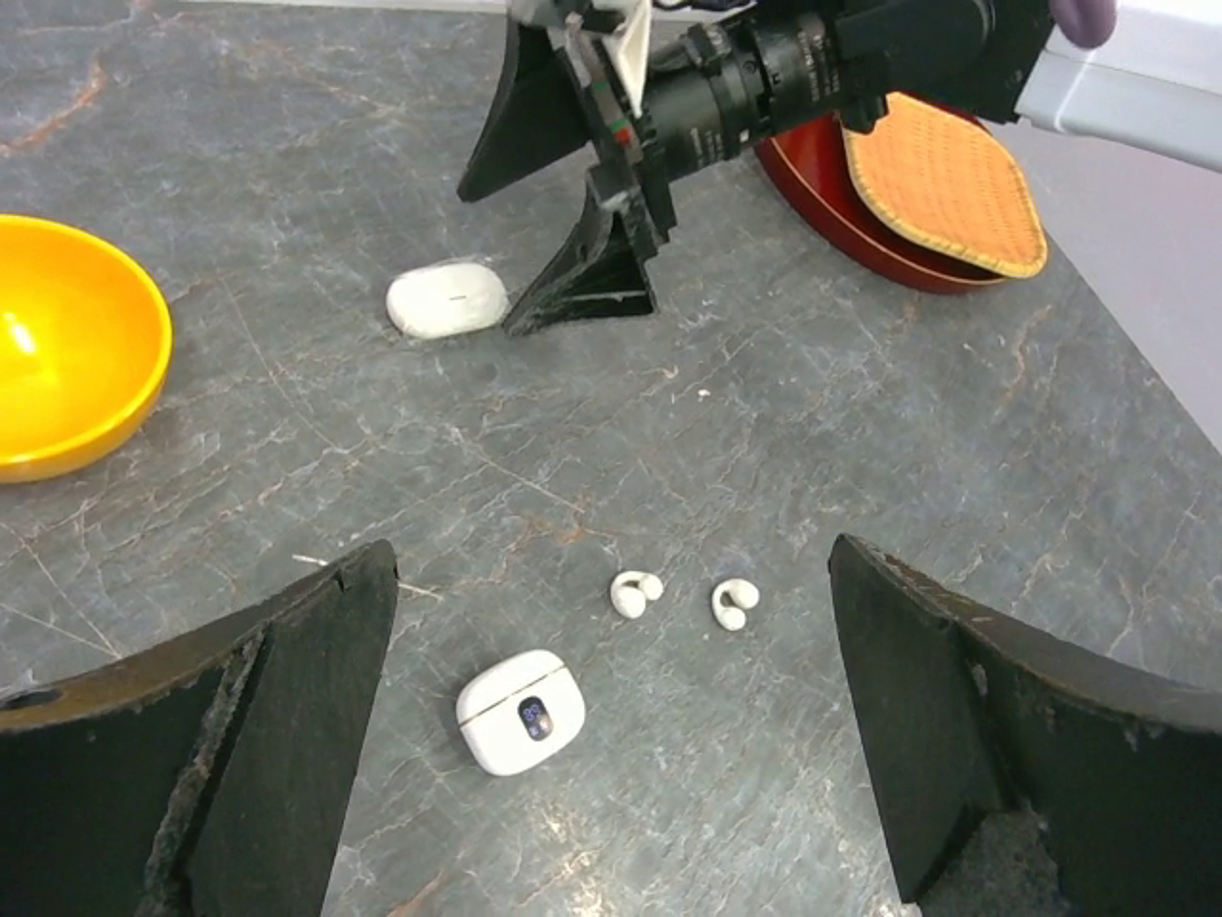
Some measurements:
Of the small white earbud at (x=634, y=587) and the white charging case at (x=524, y=707), the shallower in depth is the white charging case.
A grasp on the white charging case at (x=524, y=707) requires a jaw opening of about 5.2 cm.
The distance between the lens and the orange bowl at (x=86, y=335) is 32.0 cm.
